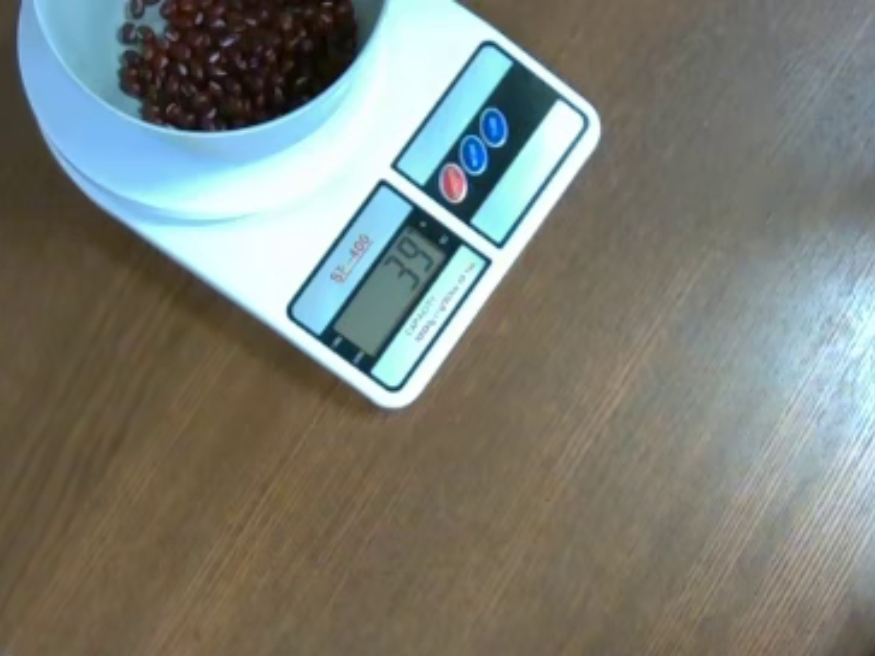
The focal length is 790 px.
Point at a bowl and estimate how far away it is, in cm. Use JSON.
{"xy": [249, 141], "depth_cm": 26.3}
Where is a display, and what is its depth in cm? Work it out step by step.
Location: (415, 256)
Edge pixels: (353, 341), (426, 240)
Apparent size = √((426 - 353)² + (341 - 240)²) = 125 px
Actual size ≈ 5.1 cm
Depth = focal length · actual size / apparent size = 790 · 5.1 / 125 = 32.2 cm
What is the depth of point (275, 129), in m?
0.26
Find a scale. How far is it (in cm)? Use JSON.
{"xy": [360, 230], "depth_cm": 31.4}
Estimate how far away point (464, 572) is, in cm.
32.4
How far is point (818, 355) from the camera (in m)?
0.33
